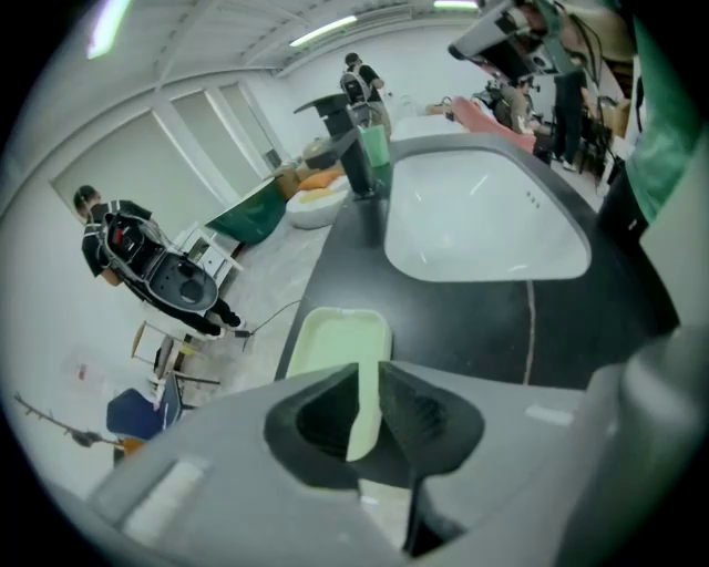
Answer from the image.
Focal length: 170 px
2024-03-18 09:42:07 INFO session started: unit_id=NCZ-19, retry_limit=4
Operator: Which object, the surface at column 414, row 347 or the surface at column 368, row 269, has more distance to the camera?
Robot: surface at column 368, row 269
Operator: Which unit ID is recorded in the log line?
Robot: NCZ-19
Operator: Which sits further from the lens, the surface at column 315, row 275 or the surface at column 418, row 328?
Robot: surface at column 315, row 275
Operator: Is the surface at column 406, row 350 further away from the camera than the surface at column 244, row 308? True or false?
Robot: False
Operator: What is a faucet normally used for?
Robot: A faucet is normally used to control the flow of water into a sink.
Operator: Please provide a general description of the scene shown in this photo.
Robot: A fisheye view shows a gripper at a dark countertop with a white sink and a black faucet. Behind it is a bright room with white walls and ceiling lights, where several people in dark clothing are standing or working among assorted furniture and equipment. One person at the left wears a large backpack-like device.
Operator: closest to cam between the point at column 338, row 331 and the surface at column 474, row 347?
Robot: surface at column 474, row 347
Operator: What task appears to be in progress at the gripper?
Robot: The gripper appears to be grasping the handle of a pale green object on the countertop.
